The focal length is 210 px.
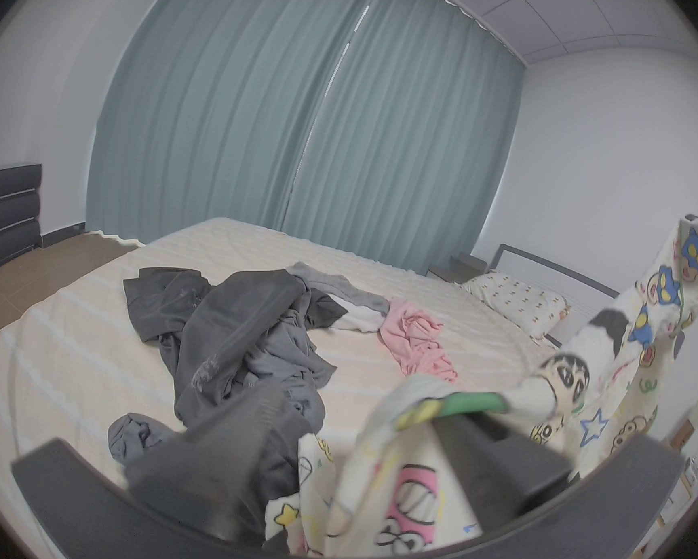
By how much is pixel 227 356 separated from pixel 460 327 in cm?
75.4

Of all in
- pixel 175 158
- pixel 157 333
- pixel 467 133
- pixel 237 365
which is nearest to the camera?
pixel 237 365

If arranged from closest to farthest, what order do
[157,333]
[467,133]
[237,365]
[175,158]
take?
[237,365] → [157,333] → [175,158] → [467,133]

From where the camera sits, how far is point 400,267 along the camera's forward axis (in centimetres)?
165.3

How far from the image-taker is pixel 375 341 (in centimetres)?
44.7

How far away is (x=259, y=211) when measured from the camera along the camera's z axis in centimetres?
125.1

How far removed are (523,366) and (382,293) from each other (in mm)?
552

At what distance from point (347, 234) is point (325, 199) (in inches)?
11.46

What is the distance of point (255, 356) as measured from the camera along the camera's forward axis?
229 mm

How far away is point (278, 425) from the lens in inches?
6.10

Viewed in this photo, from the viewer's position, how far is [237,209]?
121.8 cm

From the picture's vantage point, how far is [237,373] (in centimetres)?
20.0

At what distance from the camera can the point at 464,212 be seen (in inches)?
64.81

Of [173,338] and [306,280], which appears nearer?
[173,338]

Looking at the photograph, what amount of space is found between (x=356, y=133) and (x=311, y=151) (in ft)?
1.068

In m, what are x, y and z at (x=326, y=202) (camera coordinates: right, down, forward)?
(-0.147, -0.507, 1.332)

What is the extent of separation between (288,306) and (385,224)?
52.92 inches

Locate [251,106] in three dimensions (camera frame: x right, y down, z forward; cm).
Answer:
(-60.1, -107.3, 98.0)

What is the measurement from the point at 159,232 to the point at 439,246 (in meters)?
2.232

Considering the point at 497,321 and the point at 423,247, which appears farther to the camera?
the point at 423,247

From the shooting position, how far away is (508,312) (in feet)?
3.417

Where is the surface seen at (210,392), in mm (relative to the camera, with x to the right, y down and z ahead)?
(-112, 93, 139)

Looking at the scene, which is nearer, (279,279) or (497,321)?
(279,279)
